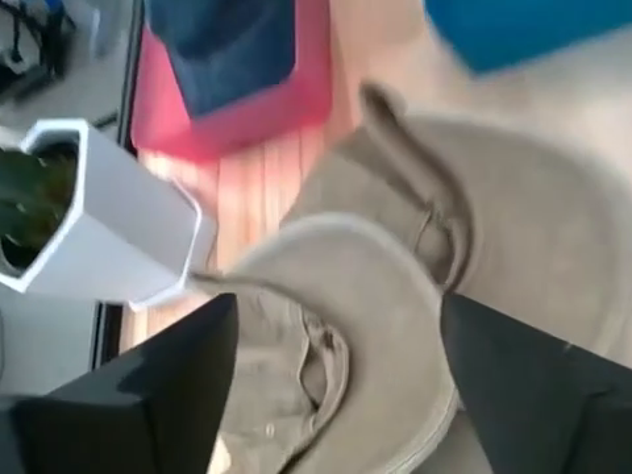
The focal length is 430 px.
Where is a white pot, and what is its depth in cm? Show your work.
Pixel: (120, 254)
Endpoints: (76, 297), (132, 156)
Apparent size = √((132 - 76)² + (297 - 156)²) = 152 px
True size ≈ 11.9 cm
Distance from the camera = focal length · true size / apparent size = 430 · 11.9 / 152 = 33.7 cm
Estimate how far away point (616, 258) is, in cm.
20.8
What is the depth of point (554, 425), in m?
0.066
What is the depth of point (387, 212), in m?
0.282
